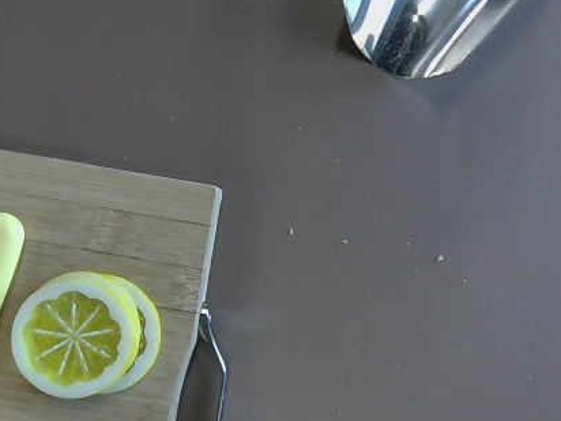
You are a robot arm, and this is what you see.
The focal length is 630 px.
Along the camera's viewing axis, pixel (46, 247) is 322 mm out.
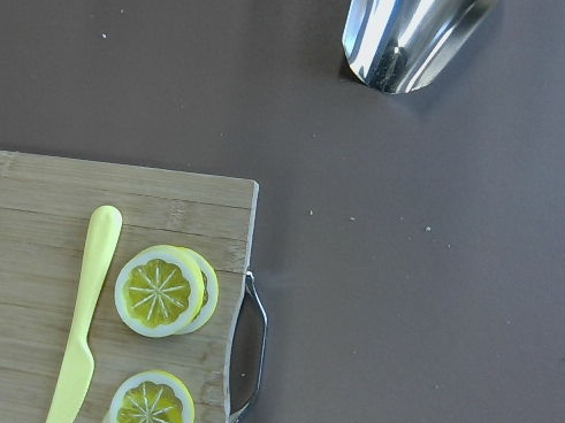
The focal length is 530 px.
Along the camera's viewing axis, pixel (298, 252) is 377 mm out.
